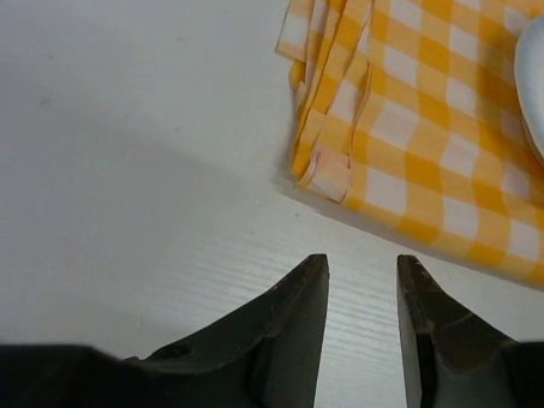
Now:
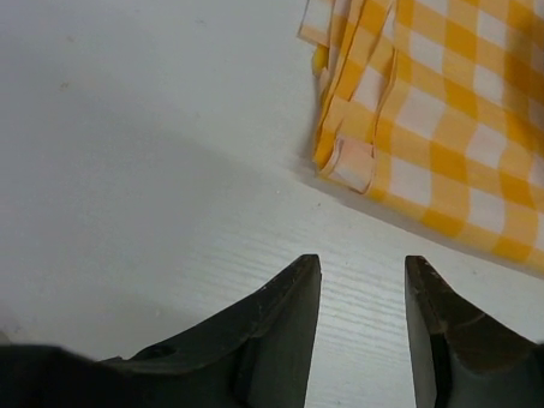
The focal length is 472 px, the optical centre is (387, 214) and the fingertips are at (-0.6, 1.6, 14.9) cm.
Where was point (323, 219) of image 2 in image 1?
[301, 228]
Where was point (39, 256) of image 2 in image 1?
[20, 267]
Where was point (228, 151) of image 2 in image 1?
[208, 164]
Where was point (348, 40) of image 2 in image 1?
[324, 55]
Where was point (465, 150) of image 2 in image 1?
[439, 160]
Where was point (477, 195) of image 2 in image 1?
[451, 202]
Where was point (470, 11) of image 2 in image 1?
[442, 26]
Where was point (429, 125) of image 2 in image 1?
[404, 136]
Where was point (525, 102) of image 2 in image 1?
[497, 113]
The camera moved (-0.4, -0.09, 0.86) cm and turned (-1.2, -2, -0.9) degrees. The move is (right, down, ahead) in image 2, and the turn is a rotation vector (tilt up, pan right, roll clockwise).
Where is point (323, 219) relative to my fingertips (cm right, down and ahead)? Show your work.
In image 1: (301, 228)
Lens distortion: small
Corrected for the turn = (301, 228) rotated by (1.2, 2, 0.9) degrees = (318, 217)
Disparity in x = 318 - 323 = -5 px, too small to triangulate
Estimated depth ≈ 25.0 cm
Right of the camera = (x - centre x) · depth / focal length = (323 - 387) · 25.0 / 472 = -3.4 cm
Down from the camera = (y - centre y) · depth / focal length = (219 - 214) · 25.0 / 472 = 0.3 cm
Offset = (right, down, depth) - fingertips = (-3.4, 0.3, 25.0) - (-0.6, 1.6, 14.9) = (-2.8, -1.3, 10.1) cm
Would the fingertips close on that exact spot? no
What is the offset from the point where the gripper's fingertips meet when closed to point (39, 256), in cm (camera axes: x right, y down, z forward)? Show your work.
In image 1: (20, 267)
Lens distortion: small
Corrected for the turn = (20, 267) rotated by (1.2, 2, 0.9) degrees = (46, 250)
Disparity in x = 46 - 39 = 7 px, too small to triangulate
Estimated depth ≈ 18.8 cm
Right of the camera ≈ -14.1 cm
Down from the camera ≈ 1.7 cm
Offset = (right, down, depth) - fingertips = (-14.1, 1.7, 18.8) - (-0.6, 1.6, 14.9) = (-13.5, 0.1, 3.9) cm
Would the fingertips close on that exact spot? no
